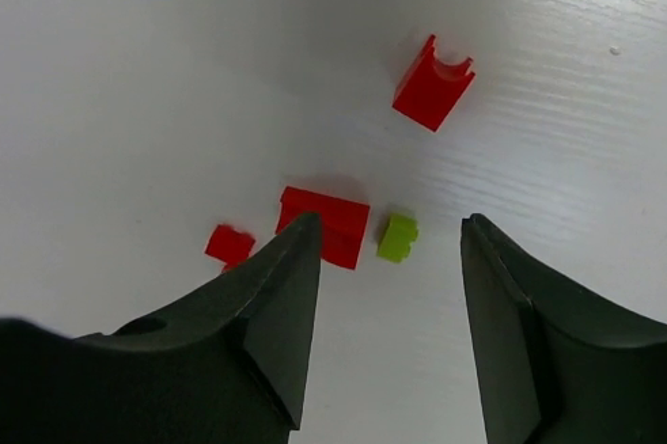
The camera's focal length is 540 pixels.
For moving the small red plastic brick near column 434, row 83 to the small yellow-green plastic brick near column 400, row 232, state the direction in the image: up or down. down
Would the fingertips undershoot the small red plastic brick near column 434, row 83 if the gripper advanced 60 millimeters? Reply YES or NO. NO
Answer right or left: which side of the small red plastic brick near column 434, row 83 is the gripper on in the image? left
